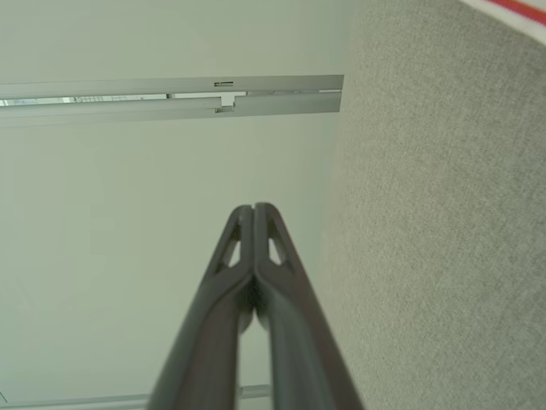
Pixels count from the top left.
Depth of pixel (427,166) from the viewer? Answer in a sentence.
The distance from the camera to pixel (427,166) comes out to 23.2 cm.

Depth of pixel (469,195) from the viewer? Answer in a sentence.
The distance from the camera to pixel (469,195) comes out to 20.0 cm.

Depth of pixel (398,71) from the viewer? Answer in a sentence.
The distance from the camera to pixel (398,71) comes out to 26.1 cm.

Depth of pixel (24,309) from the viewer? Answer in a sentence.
The distance from the camera to pixel (24,309) comes out to 90.2 cm.

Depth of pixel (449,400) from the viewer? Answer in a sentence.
The distance from the camera to pixel (449,400) comes out to 23.5 cm.

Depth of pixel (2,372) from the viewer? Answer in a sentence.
The distance from the camera to pixel (2,372) comes out to 103.1 cm.

